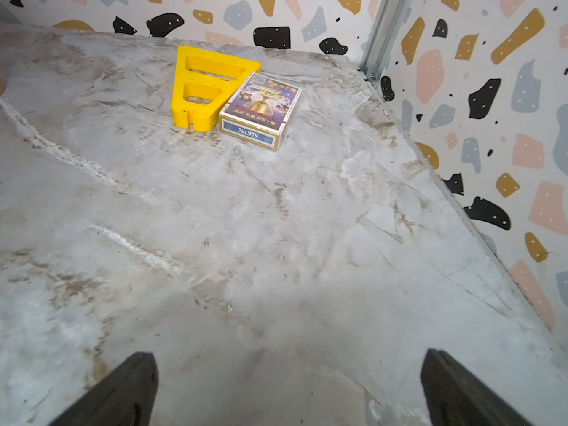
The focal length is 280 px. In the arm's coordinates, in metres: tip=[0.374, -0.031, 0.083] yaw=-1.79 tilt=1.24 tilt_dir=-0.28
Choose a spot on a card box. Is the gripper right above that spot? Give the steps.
Card box: pixel (262, 109)
Where the gripper would land: (270, 410)
Offset right in the image ≈ -0.025 m
Offset up in the image ≈ 0.222 m
Image right, in the arm's axes = (cos(yaw), sin(yaw)) = (cos(-1.79), sin(-1.79)) = (-0.217, -0.976)
Image up, in the arm's axes = (-sin(yaw), cos(yaw)) = (0.976, -0.217)
Move = offset right × image right + offset up × image up = -0.025 × (-0.217, -0.976) + 0.222 × (0.976, -0.217) = (0.222, -0.024) m
Target = tip + move = (0.374, -0.031) + (0.222, -0.024) = (0.596, -0.055) m
Distance to move = √(0.222² + (-0.024)²) = 0.223 m
Lined up (within 0.02 m)? 0.223 ≥ 0.02, so no
